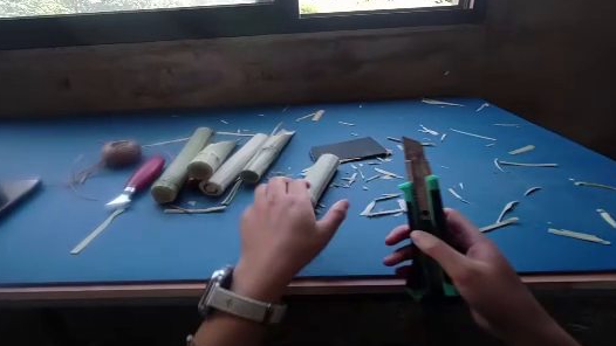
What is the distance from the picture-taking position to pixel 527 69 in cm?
84.2

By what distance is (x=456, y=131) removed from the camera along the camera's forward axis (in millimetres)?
684

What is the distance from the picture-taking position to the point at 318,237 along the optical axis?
0.325m

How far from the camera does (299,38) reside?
2.645ft

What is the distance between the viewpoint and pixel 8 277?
14.80 inches

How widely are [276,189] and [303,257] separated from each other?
8.5cm

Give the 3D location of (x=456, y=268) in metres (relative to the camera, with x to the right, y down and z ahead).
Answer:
(0.103, 0.085, 0.290)

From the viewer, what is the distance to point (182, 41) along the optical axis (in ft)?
2.583

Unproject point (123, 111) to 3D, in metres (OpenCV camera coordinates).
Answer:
(-0.478, -0.208, 0.892)

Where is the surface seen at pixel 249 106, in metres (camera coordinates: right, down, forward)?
(-0.147, -0.224, 0.896)

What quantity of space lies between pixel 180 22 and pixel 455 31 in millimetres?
629

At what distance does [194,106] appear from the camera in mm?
898

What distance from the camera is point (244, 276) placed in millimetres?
296

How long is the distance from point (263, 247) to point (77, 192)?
350 millimetres

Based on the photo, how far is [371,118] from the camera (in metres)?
0.762
